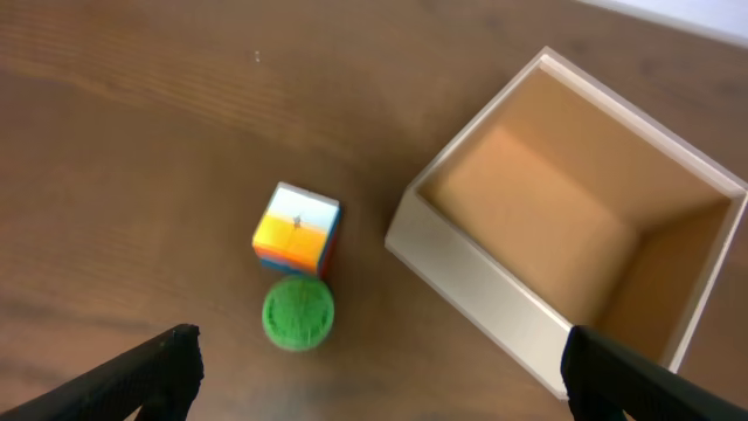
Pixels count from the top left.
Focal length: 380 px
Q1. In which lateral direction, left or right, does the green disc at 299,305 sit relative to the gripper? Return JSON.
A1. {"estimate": "left"}

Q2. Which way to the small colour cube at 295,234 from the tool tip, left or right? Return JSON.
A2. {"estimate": "left"}

